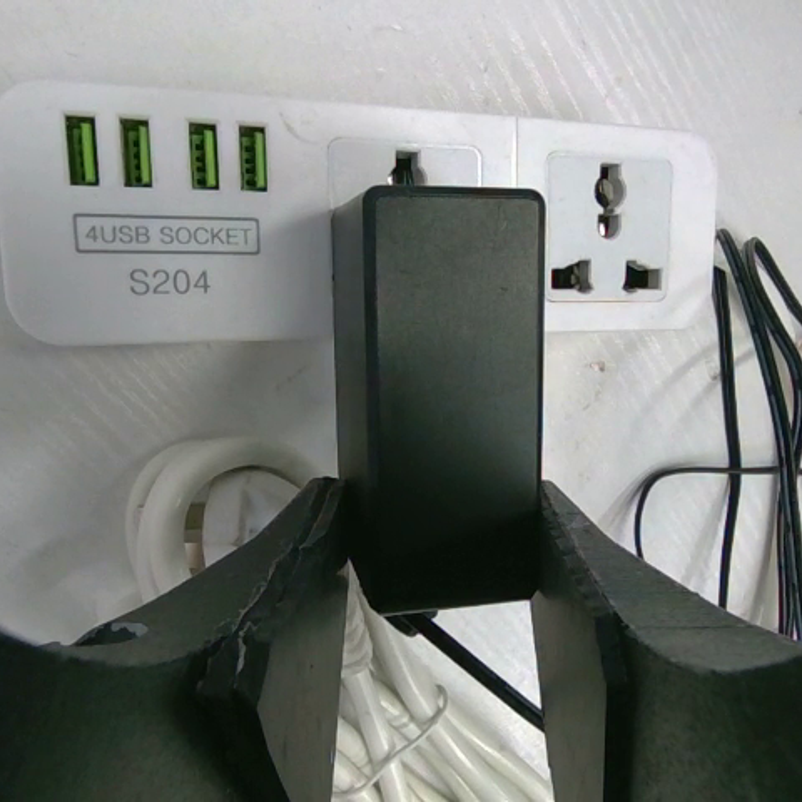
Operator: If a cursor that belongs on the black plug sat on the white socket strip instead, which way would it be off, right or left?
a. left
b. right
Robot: a. left
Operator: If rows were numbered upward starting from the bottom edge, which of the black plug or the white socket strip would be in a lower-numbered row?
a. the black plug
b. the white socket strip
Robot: a. the black plug
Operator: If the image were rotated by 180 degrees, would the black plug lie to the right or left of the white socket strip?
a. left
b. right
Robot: a. left
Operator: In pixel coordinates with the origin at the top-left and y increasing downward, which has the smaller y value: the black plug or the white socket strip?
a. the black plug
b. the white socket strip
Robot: b. the white socket strip
